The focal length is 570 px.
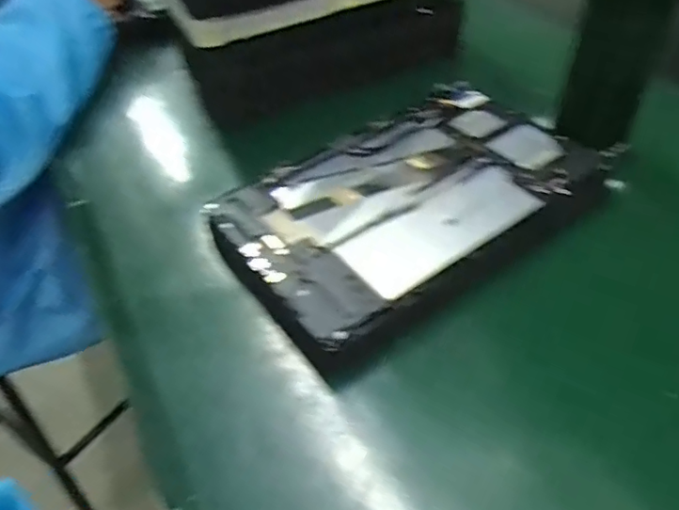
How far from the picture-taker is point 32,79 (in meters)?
0.496

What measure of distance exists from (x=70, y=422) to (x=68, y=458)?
107 millimetres

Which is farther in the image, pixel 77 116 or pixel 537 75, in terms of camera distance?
pixel 537 75

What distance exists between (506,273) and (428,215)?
0.063 metres

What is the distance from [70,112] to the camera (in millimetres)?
519

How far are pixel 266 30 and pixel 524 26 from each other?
262 millimetres

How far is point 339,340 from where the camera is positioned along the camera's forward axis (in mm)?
303

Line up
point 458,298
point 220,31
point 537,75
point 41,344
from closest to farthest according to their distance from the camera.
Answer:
point 458,298 → point 220,31 → point 537,75 → point 41,344

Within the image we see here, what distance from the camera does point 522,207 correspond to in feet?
1.194

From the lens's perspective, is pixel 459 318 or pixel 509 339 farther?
pixel 509 339

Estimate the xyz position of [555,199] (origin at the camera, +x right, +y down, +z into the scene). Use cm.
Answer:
(14.0, -3.6, 37.0)

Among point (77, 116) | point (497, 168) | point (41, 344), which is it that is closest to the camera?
point (497, 168)

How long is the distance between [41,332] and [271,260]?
0.468m

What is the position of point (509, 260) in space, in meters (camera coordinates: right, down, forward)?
(0.108, 0.003, 0.363)

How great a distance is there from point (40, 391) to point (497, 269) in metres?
0.856

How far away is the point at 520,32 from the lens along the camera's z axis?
22.10 inches

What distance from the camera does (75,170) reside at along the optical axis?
53.7 cm

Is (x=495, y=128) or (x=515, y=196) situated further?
(x=495, y=128)

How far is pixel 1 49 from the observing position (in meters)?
0.486

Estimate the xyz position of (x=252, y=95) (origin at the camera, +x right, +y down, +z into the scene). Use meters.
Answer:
(-0.076, -0.140, 0.500)

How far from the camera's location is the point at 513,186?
0.378 metres

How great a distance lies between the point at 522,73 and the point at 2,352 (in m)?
0.662

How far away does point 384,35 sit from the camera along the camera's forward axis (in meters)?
0.520
